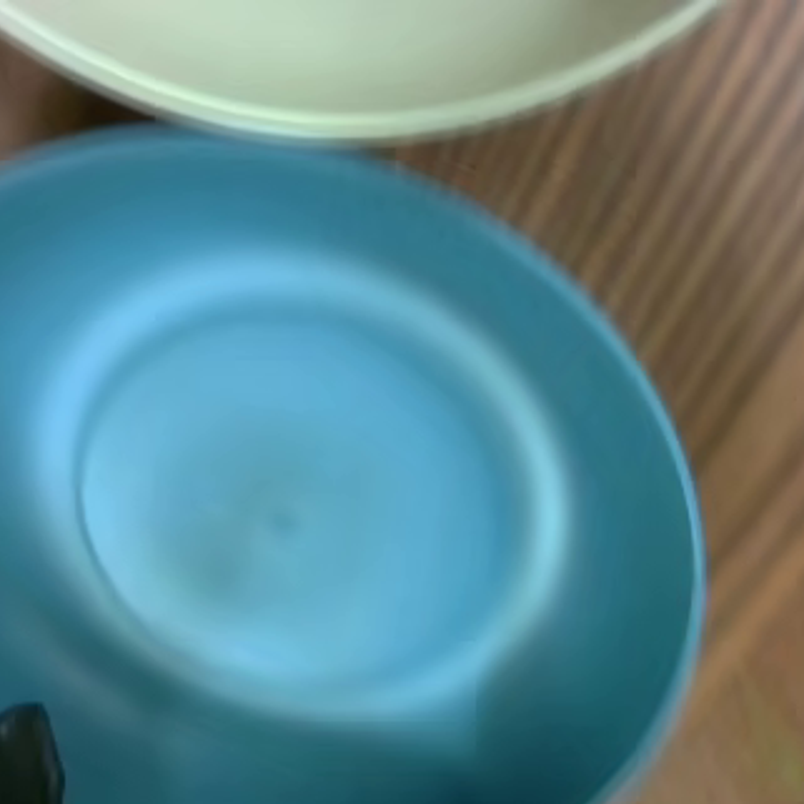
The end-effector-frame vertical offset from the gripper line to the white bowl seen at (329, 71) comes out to 73 millimetres up.
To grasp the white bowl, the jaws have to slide left.
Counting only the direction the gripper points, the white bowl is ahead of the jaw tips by 119 millimetres.
